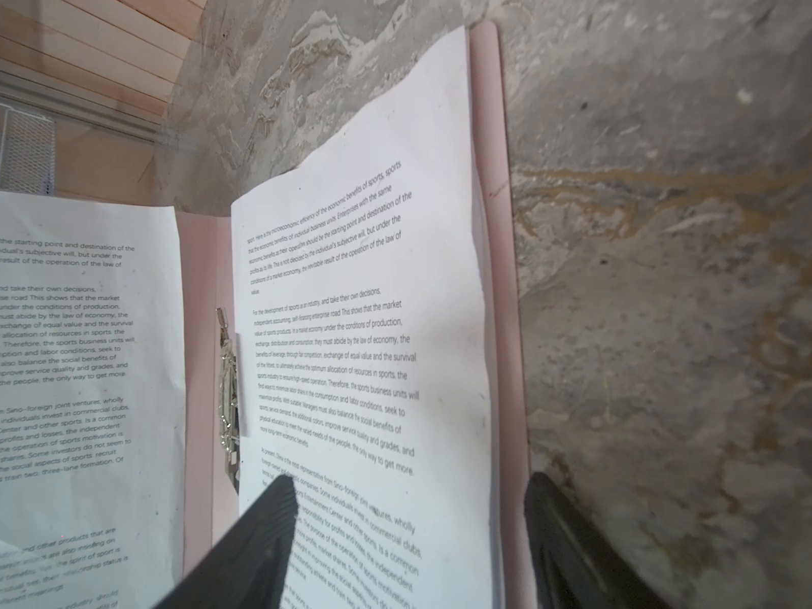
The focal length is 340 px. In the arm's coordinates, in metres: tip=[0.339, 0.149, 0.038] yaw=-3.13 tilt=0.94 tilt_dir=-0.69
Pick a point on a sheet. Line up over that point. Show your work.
Sheet: pixel (67, 339)
Where the gripper would land: (461, 468)
Error right in the picture ~ -0.248 m
Error up in the picture ~ 0.038 m
Picture right, in the arm's axes = (cos(yaw), sin(yaw)) = (cos(-3.13), sin(-3.13)) = (-1.000, -0.012)
Picture up, in the arm's axes = (-sin(yaw), cos(yaw)) = (0.012, -1.000)
Move = error right * picture right + error up * picture up = -0.248 * (-1.000, -0.012) + 0.038 * (0.012, -1.000) = (0.248, -0.035) m
Target = tip + move = (0.339, 0.149) + (0.248, -0.035) = (0.587, 0.114) m
Distance to move = sqrt(0.248**2 + (-0.035)**2) = 0.250 m
Already lined up (within 0.02 m)? 0.250 >= 0.02, so no
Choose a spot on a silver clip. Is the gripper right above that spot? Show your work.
Silver clip: pixel (230, 369)
Where the gripper would land: (461, 468)
Error right in the picture ~ -0.203 m
Error up in the picture ~ 0.015 m
Picture right, in the arm's axes = (cos(yaw), sin(yaw)) = (cos(-3.13), sin(-3.13)) = (-1.000, -0.012)
Picture up, in the arm's axes = (-sin(yaw), cos(yaw)) = (0.012, -1.000)
Move = error right * picture right + error up * picture up = -0.203 * (-1.000, -0.012) + 0.015 * (0.012, -1.000) = (0.203, -0.013) m
Target = tip + move = (0.339, 0.149) + (0.203, -0.013) = (0.542, 0.136) m
Distance to move = sqrt(0.203**2 + (-0.013)**2) = 0.203 m
Lined up (within 0.02 m)? 0.203 >= 0.02, so no
